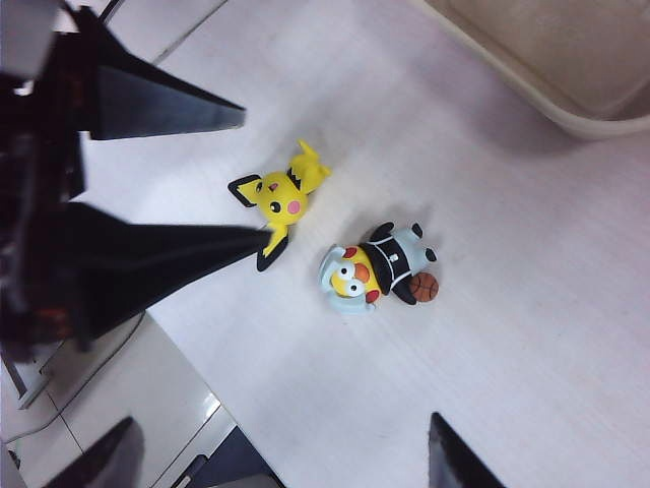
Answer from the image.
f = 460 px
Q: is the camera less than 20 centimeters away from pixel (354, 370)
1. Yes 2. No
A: 2
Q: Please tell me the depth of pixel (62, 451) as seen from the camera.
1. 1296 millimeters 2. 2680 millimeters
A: 1
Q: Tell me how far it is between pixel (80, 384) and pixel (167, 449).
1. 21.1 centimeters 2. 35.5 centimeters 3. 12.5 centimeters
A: 2
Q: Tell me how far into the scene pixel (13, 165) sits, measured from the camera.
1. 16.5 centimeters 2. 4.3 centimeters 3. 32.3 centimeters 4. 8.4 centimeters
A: 1
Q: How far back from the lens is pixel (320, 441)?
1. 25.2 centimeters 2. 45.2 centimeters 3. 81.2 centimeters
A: 1
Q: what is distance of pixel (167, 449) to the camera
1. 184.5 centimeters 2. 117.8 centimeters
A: 2
